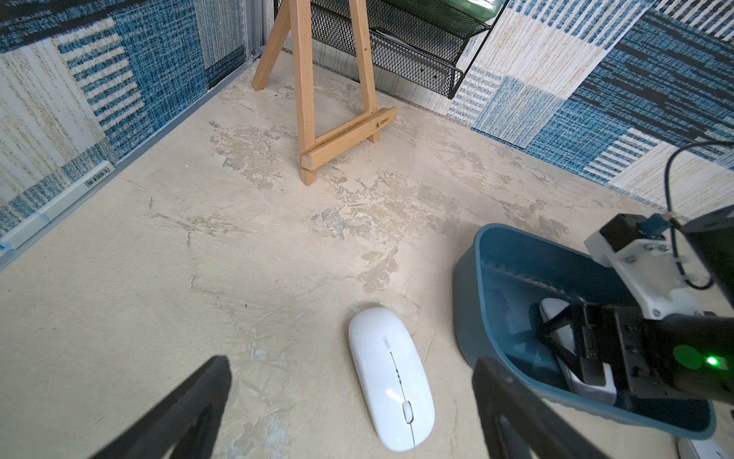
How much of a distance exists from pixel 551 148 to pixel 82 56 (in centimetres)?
78.1

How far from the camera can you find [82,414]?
181 millimetres

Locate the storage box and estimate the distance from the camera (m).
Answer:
(512, 254), 0.326 m

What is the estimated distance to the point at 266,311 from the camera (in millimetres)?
250

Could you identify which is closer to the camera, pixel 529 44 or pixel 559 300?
pixel 559 300

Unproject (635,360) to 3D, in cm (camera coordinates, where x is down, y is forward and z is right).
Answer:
(10.4, 20.7, 22.6)

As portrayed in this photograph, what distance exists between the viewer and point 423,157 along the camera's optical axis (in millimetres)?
446

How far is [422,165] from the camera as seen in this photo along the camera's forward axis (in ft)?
1.426

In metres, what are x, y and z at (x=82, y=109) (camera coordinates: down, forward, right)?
(-0.119, 0.289, -0.307)

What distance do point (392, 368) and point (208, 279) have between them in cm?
19.0

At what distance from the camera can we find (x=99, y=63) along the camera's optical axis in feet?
0.953

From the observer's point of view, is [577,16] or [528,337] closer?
[528,337]

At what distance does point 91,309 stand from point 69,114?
20.9cm

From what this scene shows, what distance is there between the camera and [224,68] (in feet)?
1.658

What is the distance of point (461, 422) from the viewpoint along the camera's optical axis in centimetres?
24.0

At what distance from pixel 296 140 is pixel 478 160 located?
33.6 cm

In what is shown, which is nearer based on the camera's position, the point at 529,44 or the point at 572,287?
the point at 572,287

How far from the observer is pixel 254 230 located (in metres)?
0.293

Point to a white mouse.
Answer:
(555, 313)
